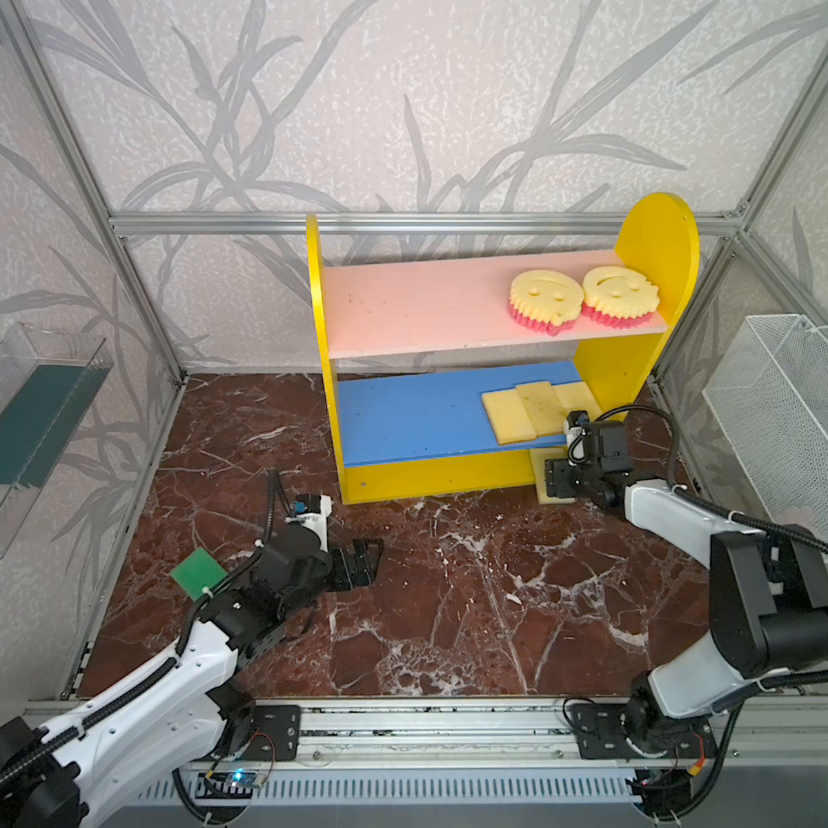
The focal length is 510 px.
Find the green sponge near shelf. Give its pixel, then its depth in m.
(535, 456), 1.030 m
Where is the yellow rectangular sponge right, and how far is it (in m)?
(577, 397), 0.971 m
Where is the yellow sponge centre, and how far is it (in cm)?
(544, 408), 95.0 cm
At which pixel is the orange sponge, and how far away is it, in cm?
(506, 411), 95.2 cm
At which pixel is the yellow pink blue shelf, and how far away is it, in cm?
(411, 357), 126.7 cm
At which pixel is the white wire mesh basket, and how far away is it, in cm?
(825, 461), 65.6 cm
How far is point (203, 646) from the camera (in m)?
0.550
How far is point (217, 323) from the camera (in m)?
1.171
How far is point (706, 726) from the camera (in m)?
0.753
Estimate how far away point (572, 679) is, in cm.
80.7
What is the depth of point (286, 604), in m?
0.648
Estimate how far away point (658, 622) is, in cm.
86.2
